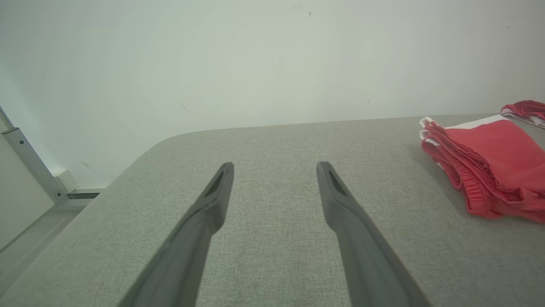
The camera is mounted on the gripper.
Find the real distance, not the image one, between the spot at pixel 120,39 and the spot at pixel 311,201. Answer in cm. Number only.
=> 73
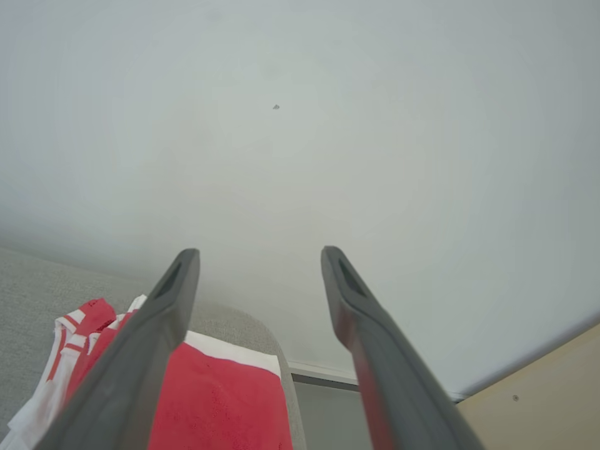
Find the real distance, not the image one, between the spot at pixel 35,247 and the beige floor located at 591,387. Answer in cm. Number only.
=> 104
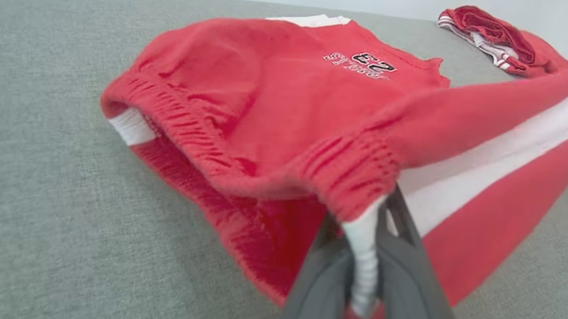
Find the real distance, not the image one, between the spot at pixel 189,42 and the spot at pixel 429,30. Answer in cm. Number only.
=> 40
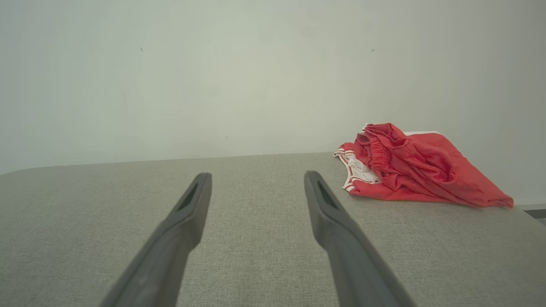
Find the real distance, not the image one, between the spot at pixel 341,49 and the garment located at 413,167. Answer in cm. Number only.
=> 39
